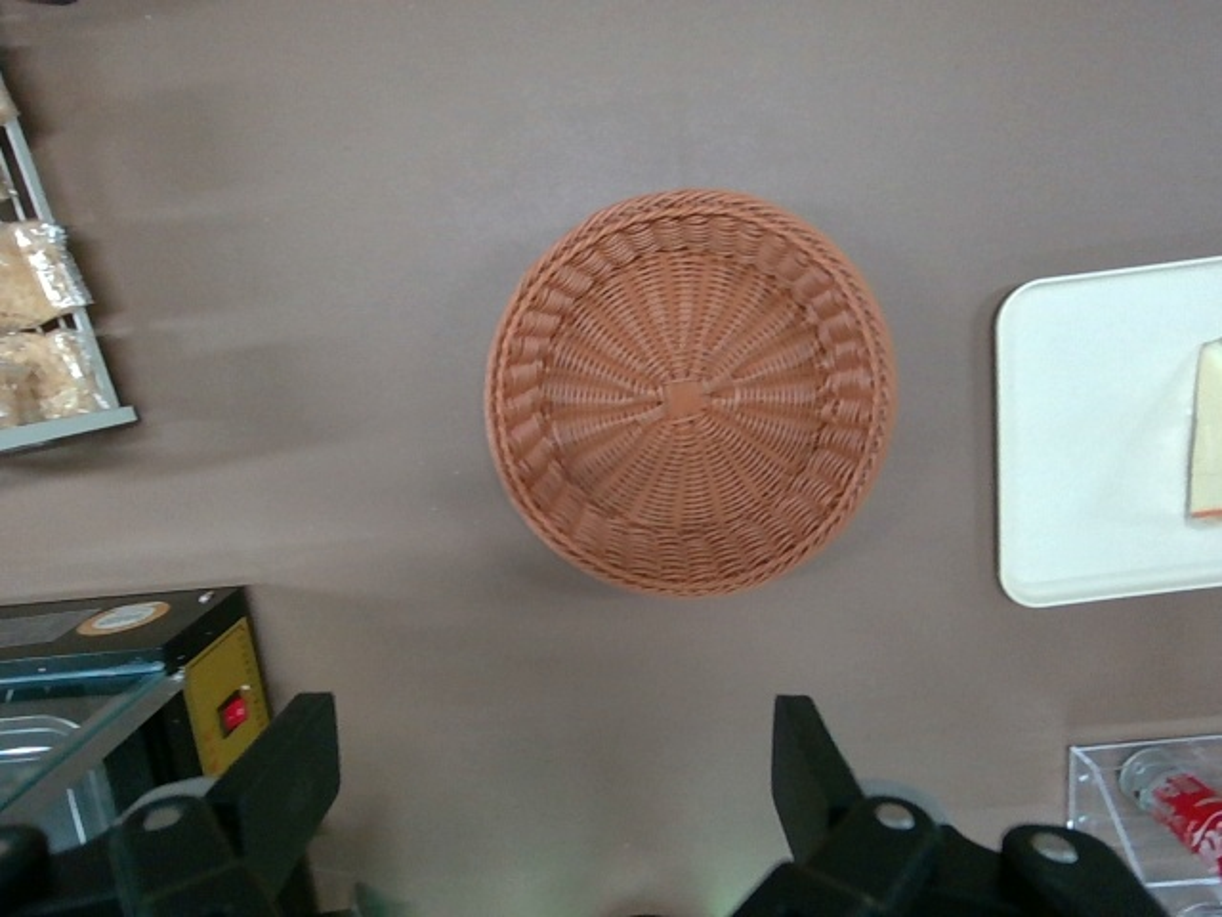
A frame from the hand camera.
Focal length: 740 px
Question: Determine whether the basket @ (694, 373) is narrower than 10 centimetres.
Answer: No.

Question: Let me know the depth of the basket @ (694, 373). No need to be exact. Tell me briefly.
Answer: I'd say 57 centimetres.

